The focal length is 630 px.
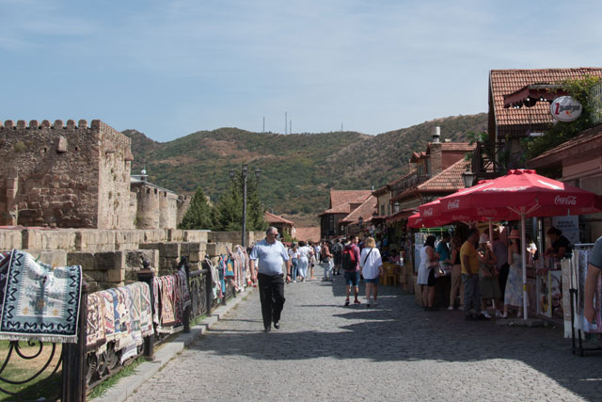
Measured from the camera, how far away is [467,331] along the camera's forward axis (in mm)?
10477

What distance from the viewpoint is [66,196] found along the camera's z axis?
103 feet

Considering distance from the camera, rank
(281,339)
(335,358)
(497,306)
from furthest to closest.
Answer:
(497,306)
(281,339)
(335,358)

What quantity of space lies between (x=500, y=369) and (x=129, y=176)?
30.8 m

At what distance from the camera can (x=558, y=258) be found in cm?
1034

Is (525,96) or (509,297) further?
(525,96)

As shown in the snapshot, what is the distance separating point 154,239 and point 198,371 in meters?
12.7

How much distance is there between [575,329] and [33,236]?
9184mm

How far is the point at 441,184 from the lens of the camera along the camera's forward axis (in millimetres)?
35844

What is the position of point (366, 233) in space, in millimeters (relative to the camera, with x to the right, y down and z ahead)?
(4703, 2301, 45281)

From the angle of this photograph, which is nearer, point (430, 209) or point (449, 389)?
point (449, 389)

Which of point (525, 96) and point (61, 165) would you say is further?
point (61, 165)

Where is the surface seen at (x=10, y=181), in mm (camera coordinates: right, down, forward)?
(-14558, -991, 31578)

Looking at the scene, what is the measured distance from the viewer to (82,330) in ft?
16.7

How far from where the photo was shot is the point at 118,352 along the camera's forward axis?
6.43 m

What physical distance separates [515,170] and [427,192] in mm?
24587

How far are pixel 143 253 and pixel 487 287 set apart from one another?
641 cm

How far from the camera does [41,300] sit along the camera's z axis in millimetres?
5004

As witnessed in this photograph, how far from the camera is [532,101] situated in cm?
1820

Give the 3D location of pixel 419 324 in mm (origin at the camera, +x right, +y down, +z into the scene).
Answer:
(2193, 2271, 11602)

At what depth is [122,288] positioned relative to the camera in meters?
6.42

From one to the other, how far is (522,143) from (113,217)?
21.5m

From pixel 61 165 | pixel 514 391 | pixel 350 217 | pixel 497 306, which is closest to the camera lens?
pixel 514 391
